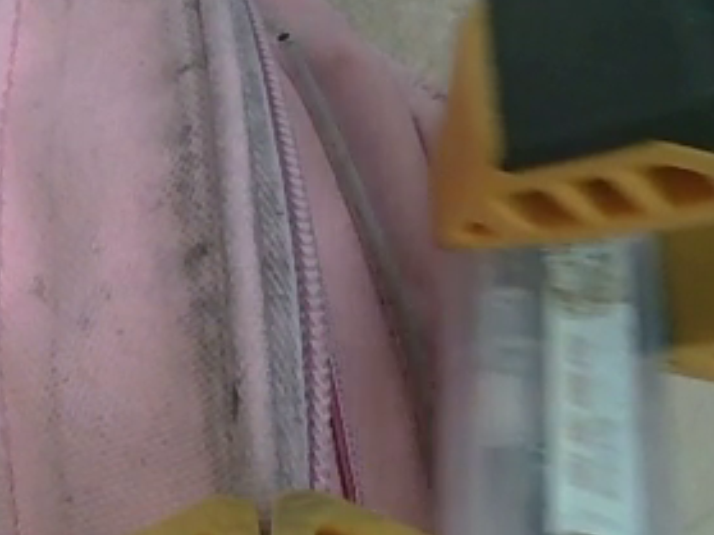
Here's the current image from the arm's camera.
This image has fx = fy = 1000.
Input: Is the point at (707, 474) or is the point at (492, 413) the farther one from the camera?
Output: I think the point at (707, 474).
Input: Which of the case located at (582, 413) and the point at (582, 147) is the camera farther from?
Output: That would be the case located at (582, 413).
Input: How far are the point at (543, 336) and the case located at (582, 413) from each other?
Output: Close to 0.014 metres.
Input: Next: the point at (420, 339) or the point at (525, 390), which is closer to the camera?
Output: It looks like the point at (525, 390) is nearer.
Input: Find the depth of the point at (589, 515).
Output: Roughly 0.155 metres.
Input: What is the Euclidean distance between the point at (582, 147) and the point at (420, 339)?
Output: Somewhere around 0.080 metres.
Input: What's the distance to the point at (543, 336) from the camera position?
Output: I'd estimate 0.169 metres.
